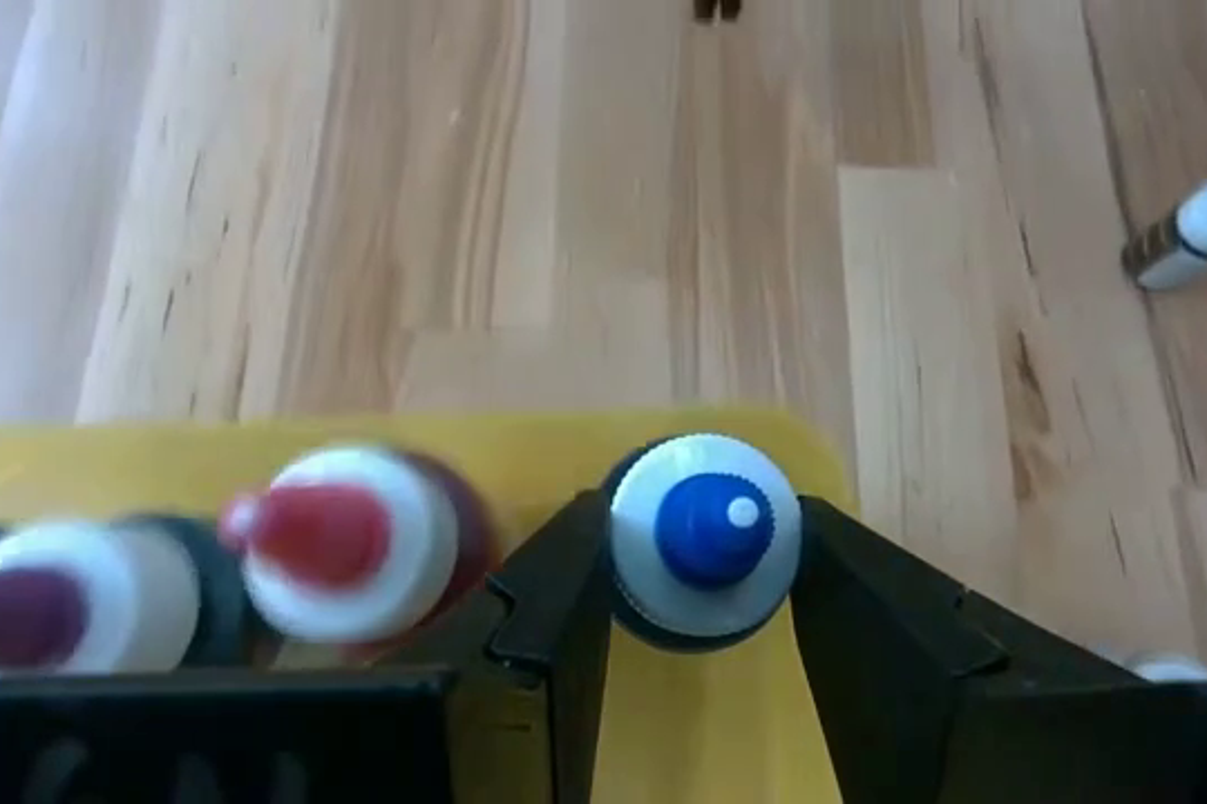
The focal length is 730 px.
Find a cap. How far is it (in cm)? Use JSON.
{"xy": [316, 525], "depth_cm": 8.8}
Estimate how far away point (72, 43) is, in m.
0.237
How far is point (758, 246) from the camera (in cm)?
22.0
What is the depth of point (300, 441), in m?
0.144
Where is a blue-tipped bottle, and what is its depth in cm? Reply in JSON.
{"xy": [702, 494], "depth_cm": 8.8}
